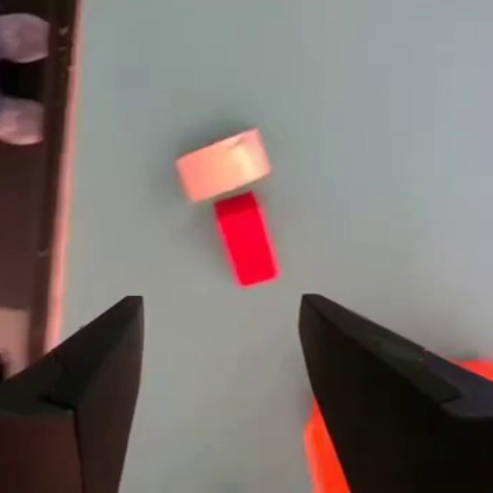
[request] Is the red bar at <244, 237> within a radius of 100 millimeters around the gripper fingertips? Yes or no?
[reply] No
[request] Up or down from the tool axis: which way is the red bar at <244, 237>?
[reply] Down
